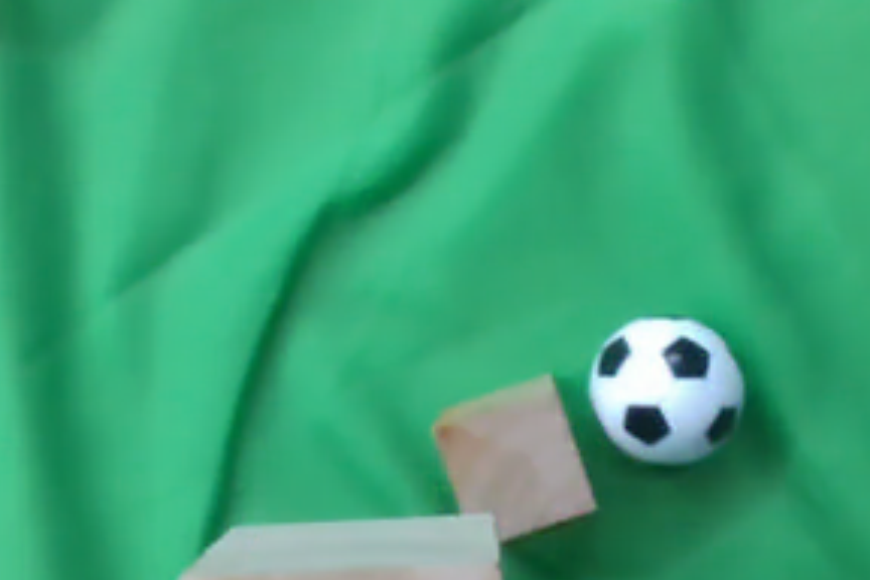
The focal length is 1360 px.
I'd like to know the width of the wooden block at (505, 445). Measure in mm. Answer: ~30 mm
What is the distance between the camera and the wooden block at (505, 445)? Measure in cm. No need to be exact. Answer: ~33 cm
